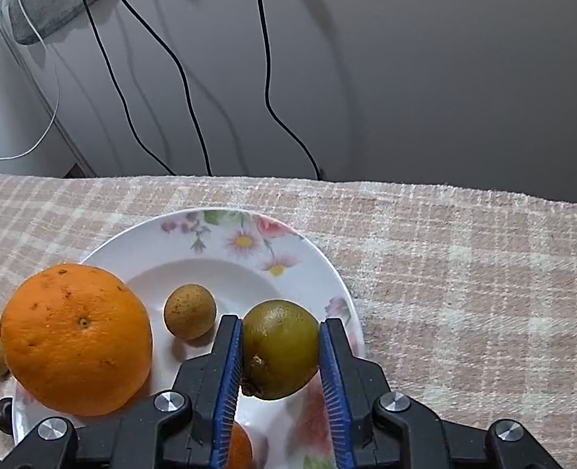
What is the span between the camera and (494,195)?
0.21 meters

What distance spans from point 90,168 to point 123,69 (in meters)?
0.27

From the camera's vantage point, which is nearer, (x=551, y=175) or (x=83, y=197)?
(x=83, y=197)

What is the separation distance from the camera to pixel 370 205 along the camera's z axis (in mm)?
227

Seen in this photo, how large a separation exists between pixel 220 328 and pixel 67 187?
0.30m

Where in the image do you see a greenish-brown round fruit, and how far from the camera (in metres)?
[278,348], 0.117 metres

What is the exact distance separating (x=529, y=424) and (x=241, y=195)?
0.712ft

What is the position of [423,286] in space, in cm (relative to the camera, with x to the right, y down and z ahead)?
(6.8, 2.6, 18.4)

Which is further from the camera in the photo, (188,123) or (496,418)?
(188,123)

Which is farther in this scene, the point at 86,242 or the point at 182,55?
the point at 182,55

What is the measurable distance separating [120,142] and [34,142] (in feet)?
0.54

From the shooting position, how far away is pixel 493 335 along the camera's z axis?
6.20 inches

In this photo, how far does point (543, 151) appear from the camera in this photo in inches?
13.60

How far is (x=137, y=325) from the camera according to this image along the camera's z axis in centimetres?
15.9

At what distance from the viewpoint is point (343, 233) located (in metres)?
0.22

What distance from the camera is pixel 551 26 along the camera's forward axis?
9.65 inches

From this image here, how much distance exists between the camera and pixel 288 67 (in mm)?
381

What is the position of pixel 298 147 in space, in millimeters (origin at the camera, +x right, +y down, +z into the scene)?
(12, -107, 467)
